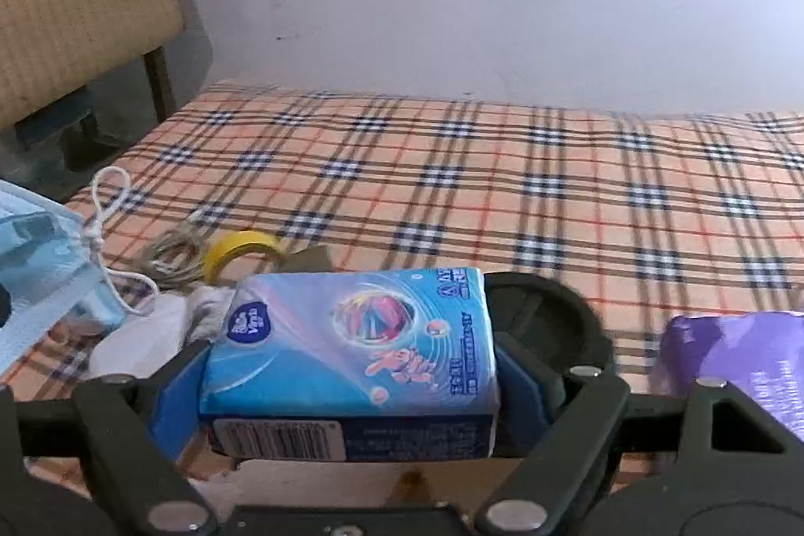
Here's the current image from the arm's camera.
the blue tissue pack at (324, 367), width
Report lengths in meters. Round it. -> 0.06m
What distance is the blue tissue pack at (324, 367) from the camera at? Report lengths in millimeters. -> 121mm
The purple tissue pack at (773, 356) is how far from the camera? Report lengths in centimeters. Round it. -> 22cm
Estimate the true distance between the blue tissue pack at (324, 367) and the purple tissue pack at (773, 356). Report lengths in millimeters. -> 243mm
